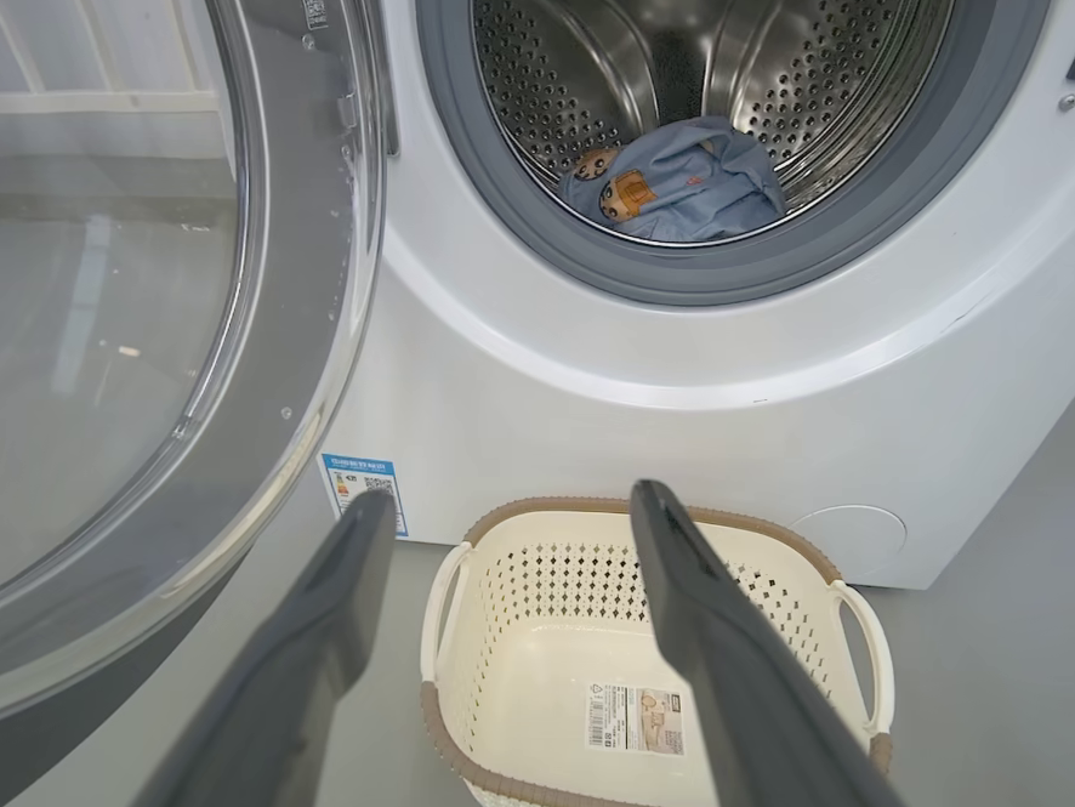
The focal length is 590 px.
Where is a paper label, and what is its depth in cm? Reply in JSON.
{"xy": [631, 714], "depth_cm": 47.4}
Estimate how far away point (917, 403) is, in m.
0.41
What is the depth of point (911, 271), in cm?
36.3
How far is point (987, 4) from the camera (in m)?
0.28
